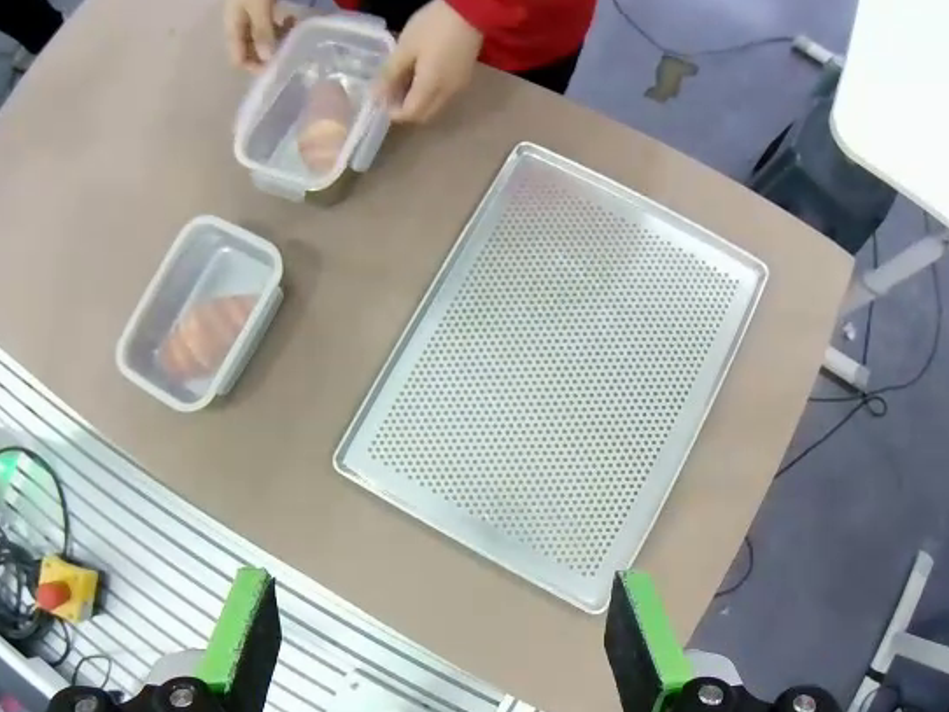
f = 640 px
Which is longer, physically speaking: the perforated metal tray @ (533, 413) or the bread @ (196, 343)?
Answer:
perforated metal tray
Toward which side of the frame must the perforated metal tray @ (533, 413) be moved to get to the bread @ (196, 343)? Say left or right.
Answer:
left
